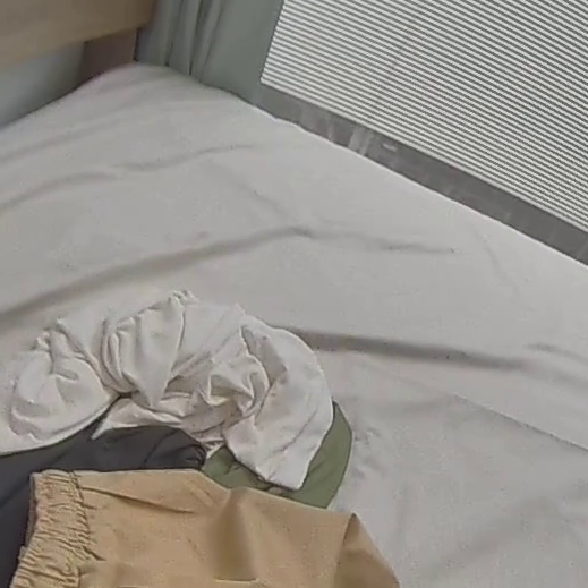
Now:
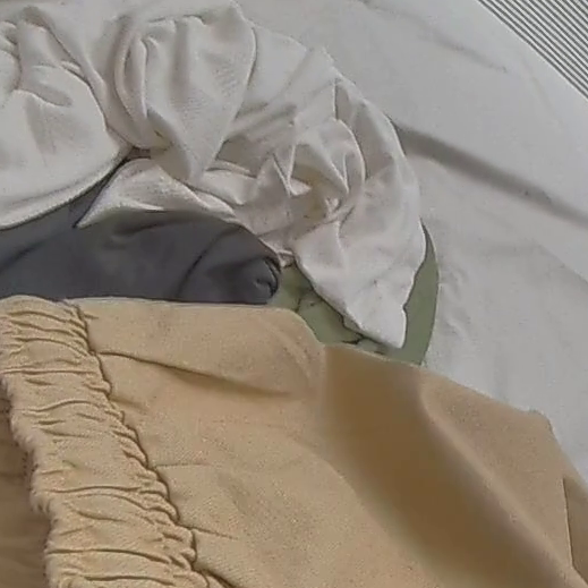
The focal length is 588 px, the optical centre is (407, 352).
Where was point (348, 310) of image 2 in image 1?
[258, 469]
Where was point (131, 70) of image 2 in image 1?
[111, 352]
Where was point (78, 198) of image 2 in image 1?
[90, 425]
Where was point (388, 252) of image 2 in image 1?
[292, 428]
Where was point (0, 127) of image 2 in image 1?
[44, 396]
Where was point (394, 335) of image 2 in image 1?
[294, 481]
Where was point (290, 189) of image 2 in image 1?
[211, 402]
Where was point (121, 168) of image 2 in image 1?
[113, 405]
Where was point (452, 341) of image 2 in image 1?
[360, 481]
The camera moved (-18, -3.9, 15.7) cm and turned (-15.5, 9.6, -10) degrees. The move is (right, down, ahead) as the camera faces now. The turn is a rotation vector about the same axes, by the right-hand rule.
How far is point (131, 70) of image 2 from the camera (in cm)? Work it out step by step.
Match in image 1: (111, 352)
Lens distortion: too large to triangulate
Estimated depth ≈ 23.2 cm
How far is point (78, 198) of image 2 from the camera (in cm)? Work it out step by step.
Match in image 1: (90, 425)
Lens distortion: too large to triangulate
Estimated depth ≈ 21.9 cm
